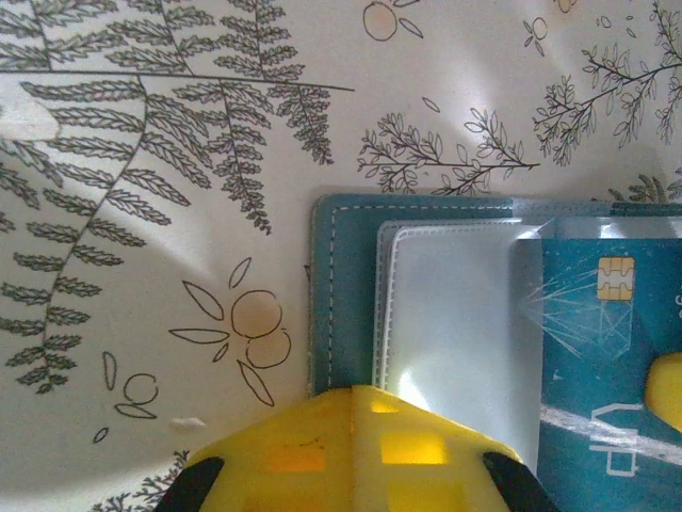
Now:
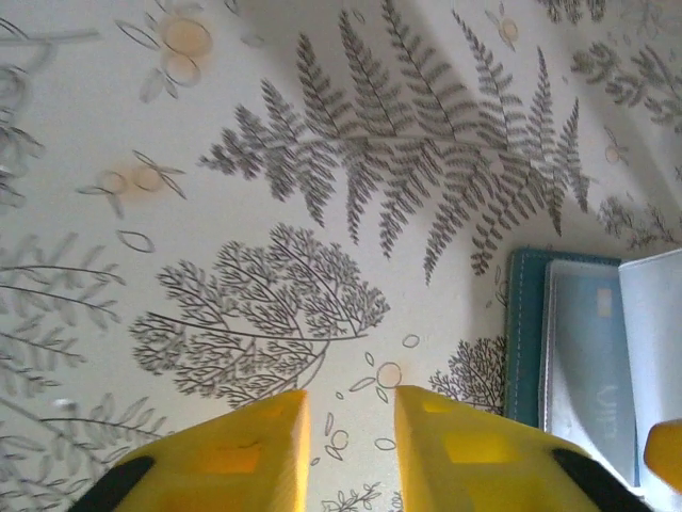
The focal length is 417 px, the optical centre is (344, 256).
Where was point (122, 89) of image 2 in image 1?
out of view
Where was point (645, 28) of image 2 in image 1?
out of view
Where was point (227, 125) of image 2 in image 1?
out of view
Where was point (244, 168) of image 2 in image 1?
out of view
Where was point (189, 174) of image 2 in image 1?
out of view
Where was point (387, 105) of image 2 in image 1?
out of view
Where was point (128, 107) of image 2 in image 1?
out of view
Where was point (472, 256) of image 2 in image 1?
[13, 360]
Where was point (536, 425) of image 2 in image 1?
on the gripper
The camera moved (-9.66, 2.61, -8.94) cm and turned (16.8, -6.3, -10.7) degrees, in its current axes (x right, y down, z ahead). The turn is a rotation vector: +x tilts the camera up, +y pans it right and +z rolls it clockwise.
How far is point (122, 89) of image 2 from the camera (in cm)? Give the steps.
In image 1: out of view, so can't triangulate
Estimated depth ≈ 11.3 cm
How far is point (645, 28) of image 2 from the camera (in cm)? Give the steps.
In image 1: out of view, so can't triangulate
Estimated depth ≈ 19.9 cm
